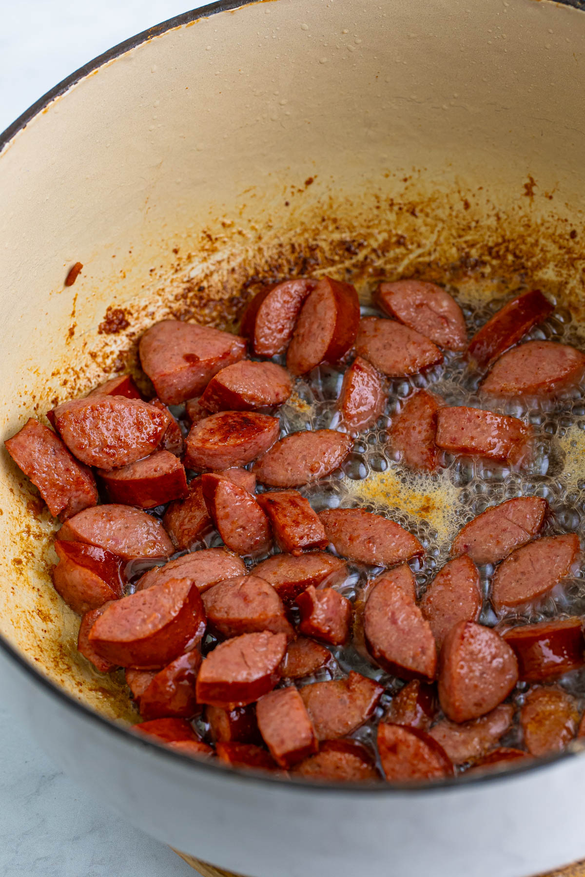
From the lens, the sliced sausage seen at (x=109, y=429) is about 44.9 centimeters away.
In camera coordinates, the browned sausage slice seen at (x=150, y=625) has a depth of 39.9 centimeters.
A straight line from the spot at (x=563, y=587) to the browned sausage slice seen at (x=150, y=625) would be 14.4 centimeters long.
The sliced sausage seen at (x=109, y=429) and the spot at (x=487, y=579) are 14.5 centimeters apart.
